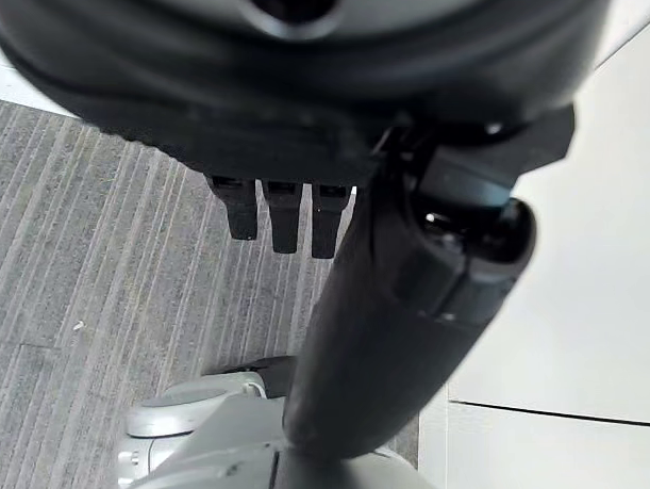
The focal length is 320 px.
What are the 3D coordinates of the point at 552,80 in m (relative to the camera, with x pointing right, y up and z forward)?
(0.037, 0.027, 0.052)

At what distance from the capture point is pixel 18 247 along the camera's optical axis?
578 millimetres

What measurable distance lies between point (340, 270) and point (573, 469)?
0.456 meters

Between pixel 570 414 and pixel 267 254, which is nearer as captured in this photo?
pixel 570 414

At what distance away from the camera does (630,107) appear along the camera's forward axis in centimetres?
37.2

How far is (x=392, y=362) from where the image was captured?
0.200 ft

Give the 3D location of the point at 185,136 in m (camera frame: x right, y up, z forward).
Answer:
(-0.027, 0.020, 0.064)

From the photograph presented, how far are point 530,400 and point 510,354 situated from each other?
0.223 ft

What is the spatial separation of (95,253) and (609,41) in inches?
33.17

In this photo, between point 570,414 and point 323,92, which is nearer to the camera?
point 323,92

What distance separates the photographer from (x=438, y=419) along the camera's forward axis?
597 mm

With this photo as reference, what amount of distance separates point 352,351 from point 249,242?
0.613 m

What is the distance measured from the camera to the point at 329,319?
67 mm

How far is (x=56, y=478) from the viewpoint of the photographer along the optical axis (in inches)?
19.05

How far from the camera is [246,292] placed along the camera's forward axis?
62.6 centimetres

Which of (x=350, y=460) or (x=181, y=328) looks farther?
(x=181, y=328)

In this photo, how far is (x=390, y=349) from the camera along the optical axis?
6.0 cm

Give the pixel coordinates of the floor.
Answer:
(77, 266)
